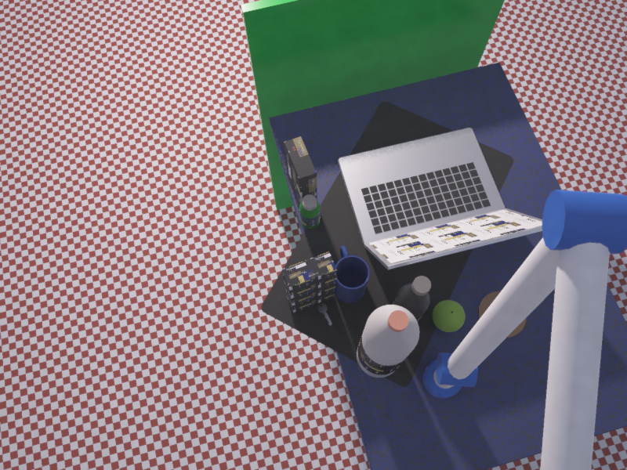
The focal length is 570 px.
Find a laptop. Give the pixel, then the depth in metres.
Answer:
(429,200), 1.255 metres

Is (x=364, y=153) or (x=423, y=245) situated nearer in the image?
(x=423, y=245)

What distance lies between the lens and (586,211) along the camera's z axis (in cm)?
49.8

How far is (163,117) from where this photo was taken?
86.36 inches

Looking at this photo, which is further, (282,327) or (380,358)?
(282,327)

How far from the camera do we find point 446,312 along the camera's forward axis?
1117mm

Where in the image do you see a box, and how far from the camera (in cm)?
(300, 169), 112.0 cm

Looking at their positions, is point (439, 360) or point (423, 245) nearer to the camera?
point (439, 360)

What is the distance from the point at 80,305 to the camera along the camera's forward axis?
192.6 cm

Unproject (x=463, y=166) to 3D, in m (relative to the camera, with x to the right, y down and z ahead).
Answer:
(0.337, -0.154, 1.285)

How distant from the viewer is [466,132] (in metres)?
1.318

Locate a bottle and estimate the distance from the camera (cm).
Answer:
(414, 297), 98.6 cm

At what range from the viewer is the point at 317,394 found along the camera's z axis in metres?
1.812

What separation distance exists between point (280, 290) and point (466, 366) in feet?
1.434

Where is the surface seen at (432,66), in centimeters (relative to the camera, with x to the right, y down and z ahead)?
(31.0, -44.1, 149.2)

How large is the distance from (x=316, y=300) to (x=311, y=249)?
0.124 metres

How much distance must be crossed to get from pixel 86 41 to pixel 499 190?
184.2 cm

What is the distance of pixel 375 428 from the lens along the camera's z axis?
1.094m

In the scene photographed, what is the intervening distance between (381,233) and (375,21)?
0.474 meters

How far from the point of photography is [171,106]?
7.260ft
